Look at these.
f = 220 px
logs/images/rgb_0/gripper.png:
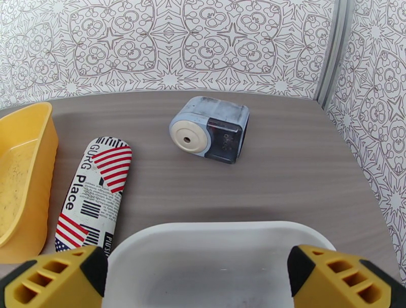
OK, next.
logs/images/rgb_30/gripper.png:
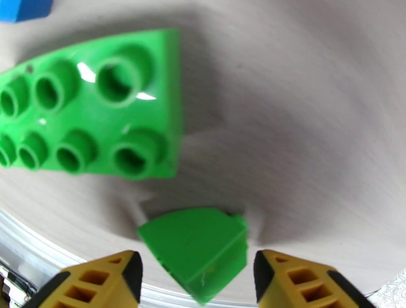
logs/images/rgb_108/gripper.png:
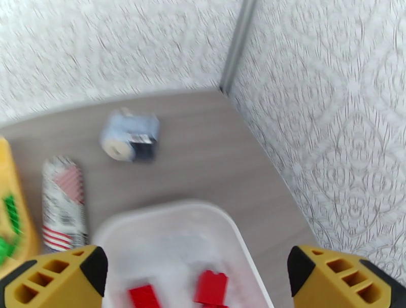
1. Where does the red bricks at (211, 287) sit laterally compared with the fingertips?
right by 0.9 cm
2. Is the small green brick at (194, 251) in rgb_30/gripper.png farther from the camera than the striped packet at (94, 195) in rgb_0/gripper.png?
no
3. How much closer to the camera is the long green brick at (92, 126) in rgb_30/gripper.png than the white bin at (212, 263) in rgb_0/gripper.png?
12.3 cm
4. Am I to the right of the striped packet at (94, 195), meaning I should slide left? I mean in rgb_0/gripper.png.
yes
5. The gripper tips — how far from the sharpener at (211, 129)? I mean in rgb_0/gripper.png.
16.7 cm
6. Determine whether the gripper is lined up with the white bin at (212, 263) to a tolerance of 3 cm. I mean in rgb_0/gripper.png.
no
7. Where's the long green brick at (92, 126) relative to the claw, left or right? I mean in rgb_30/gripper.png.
left
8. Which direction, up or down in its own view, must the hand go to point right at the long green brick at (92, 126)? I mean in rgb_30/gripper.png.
up
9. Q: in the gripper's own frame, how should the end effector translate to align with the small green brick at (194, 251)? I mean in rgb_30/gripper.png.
left by 0.4 cm and up by 2.8 cm
